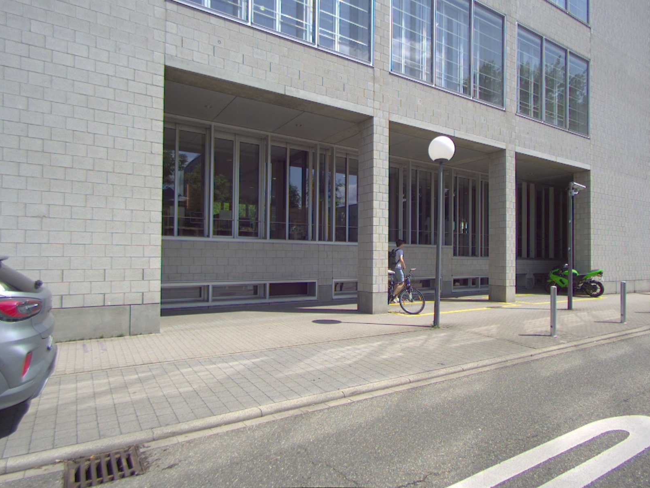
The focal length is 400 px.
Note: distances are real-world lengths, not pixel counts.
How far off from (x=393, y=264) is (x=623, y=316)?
229 inches

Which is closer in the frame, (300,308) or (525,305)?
(300,308)

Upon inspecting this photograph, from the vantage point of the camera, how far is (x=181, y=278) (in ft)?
32.8

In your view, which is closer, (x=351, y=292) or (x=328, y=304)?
(x=328, y=304)

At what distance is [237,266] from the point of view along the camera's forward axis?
10773 millimetres

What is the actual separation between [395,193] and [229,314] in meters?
7.95

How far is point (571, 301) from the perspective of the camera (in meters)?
12.5

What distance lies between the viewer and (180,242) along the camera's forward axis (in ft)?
32.8

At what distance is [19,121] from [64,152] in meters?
0.70

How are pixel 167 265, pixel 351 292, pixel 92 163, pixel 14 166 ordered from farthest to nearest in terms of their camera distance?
pixel 351 292 > pixel 167 265 > pixel 92 163 > pixel 14 166

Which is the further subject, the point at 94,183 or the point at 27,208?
the point at 94,183

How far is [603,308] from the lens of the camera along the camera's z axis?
11071mm

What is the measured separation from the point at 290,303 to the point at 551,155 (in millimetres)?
10744

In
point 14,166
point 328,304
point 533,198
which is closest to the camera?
point 14,166

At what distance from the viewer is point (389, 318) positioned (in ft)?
29.2

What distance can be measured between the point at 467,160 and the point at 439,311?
705cm

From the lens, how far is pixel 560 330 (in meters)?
7.87

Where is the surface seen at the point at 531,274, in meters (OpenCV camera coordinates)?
(9.40, 1.32, 18.16)

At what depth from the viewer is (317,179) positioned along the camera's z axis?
40.2 feet

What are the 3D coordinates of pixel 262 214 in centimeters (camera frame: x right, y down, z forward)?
(-178, -80, 1142)

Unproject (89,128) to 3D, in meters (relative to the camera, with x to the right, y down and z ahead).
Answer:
(-3.94, -1.86, 6.72)

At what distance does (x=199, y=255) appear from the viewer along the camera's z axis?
1021cm

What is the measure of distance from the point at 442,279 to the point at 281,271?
22.1 ft
